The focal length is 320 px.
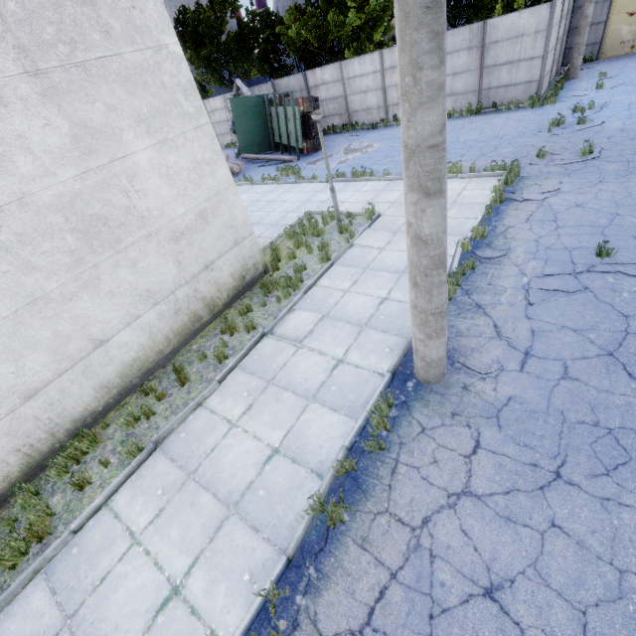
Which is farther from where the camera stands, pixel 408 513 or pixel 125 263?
pixel 125 263

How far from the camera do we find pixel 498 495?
3.87m

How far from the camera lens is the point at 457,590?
10.9ft

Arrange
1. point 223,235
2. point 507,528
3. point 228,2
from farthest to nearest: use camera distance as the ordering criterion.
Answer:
point 228,2
point 223,235
point 507,528

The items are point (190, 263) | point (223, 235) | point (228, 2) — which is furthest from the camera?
point (228, 2)

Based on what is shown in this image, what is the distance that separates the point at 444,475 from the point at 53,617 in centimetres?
530

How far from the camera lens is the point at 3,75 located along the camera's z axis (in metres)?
4.44

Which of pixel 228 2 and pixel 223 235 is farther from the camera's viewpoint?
pixel 228 2

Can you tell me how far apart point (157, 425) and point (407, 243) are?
5491 millimetres

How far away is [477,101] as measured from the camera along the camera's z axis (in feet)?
57.6

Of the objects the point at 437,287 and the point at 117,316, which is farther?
the point at 117,316

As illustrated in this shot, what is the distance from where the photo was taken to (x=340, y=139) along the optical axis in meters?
20.4

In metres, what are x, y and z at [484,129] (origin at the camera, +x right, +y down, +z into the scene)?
(7.75, -8.76, 14.80)

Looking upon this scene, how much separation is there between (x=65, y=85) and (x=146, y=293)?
3.57 meters

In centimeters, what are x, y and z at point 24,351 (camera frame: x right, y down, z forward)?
(-485, 55, 525)

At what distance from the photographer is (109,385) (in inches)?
254

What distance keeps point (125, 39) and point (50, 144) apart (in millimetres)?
2313

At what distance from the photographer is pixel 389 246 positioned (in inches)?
350

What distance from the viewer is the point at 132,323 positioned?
6566mm

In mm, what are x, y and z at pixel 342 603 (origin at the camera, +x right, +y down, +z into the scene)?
(265, 3111, 3463)

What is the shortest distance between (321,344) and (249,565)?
375 cm

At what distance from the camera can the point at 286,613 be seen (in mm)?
3512

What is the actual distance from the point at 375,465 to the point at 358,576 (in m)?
1.27
